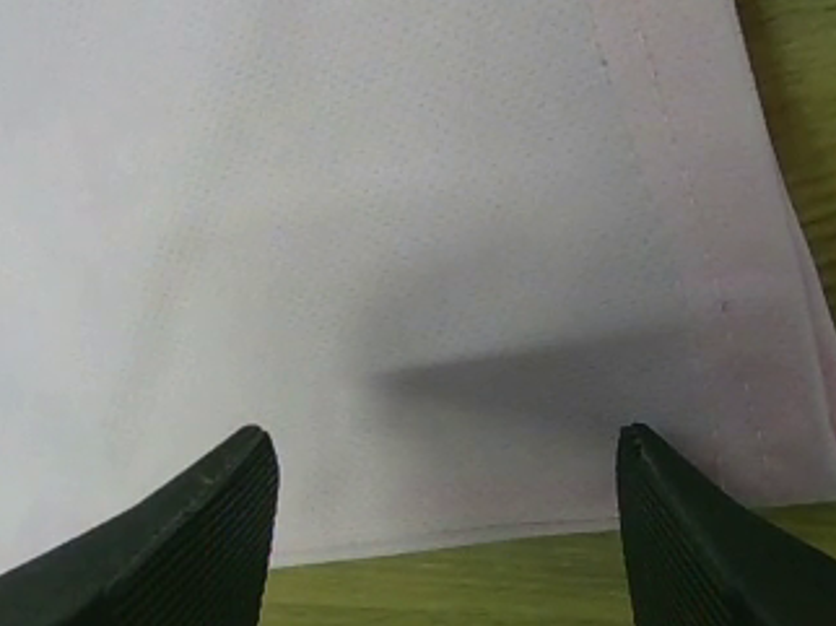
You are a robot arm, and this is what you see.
* **remaining gripper advance to the pink cloth near [154, 68] (meters):** 0.050
* **the pink cloth near [154, 68] left/right from fingers (meters; use signs: + is left):** 0.044
